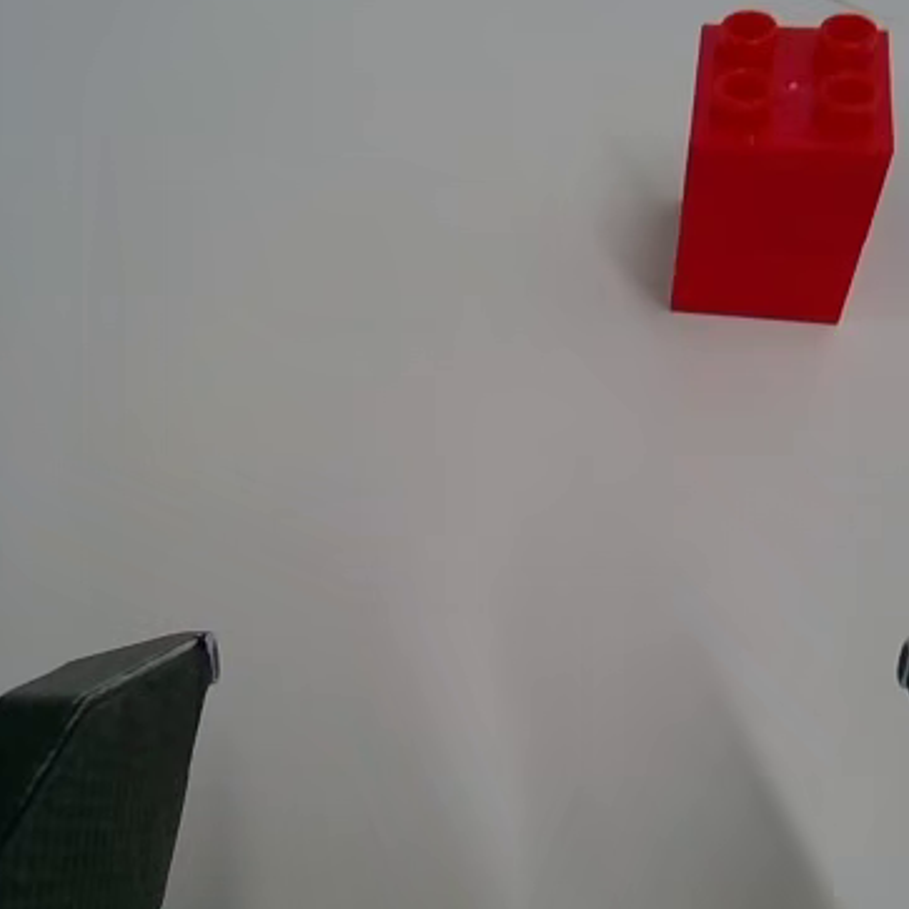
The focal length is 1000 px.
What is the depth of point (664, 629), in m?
0.147
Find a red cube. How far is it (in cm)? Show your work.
Pixel: (790, 164)
Opposite edges: (686, 154), (885, 176)
Apparent span = sqrt((885 - 686)^2 + (176 - 154)^2) = 200 px
True span ≈ 3.1 cm
Distance = focal length * true span / apparent span = 1000 * 3.1 / 200 = 15.5 cm
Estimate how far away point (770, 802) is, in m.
0.132
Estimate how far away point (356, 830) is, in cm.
13.2
